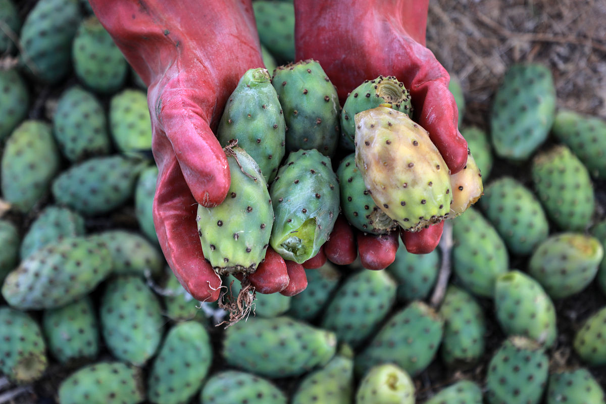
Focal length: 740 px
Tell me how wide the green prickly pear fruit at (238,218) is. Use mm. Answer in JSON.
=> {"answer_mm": 45}
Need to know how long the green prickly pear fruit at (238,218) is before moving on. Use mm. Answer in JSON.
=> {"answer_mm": 73}
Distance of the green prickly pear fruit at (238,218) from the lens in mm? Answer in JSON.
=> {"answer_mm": 439}
